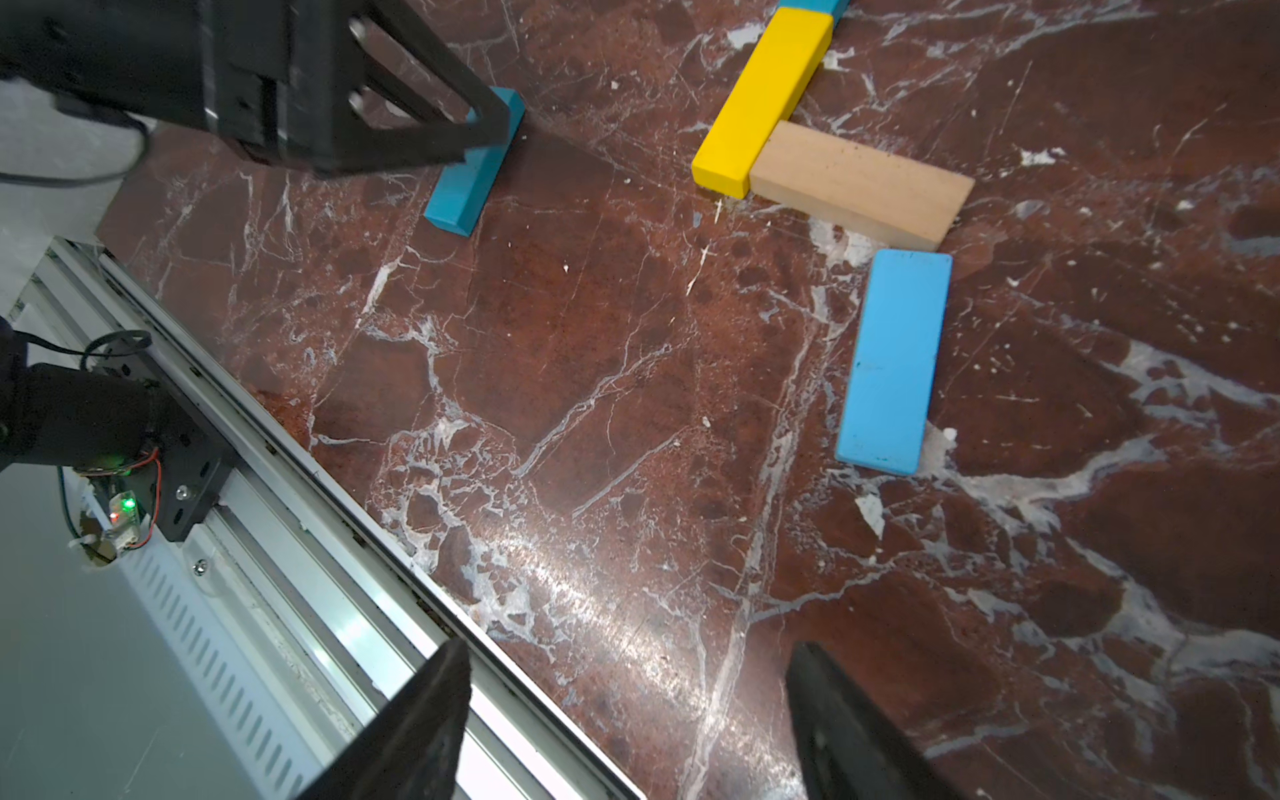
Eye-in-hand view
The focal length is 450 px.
<question>From the image, estimate how long the light-blue block located at (900, 331) really is. Reply in plain English.</question>
<answer>Around 3.4 inches long.</answer>
<question>Estimate how far from the lens the light-blue block located at (900, 331) is. Reply in plain English.</question>
<answer>The camera is 7.3 inches from the light-blue block located at (900, 331).</answer>
